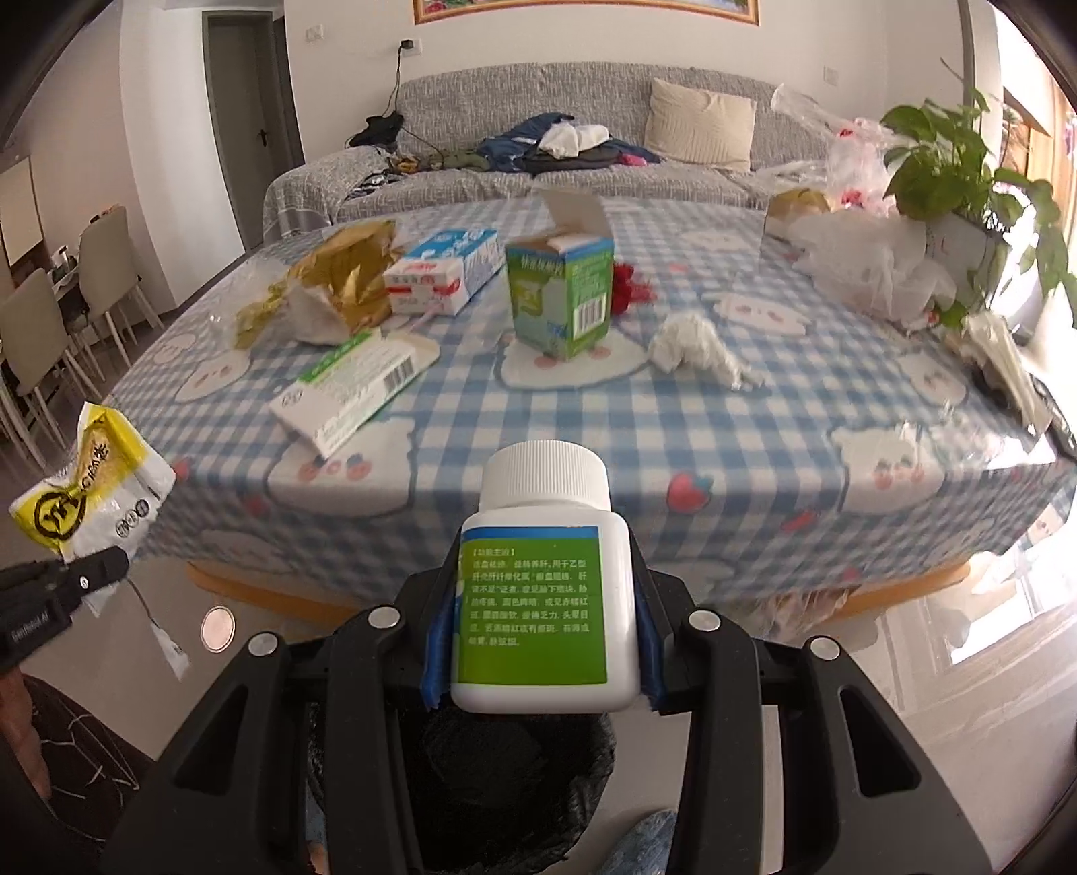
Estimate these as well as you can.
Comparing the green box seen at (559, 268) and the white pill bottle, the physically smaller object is the white pill bottle.
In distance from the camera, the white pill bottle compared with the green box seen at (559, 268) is closer.
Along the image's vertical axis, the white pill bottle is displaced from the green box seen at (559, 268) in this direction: down.
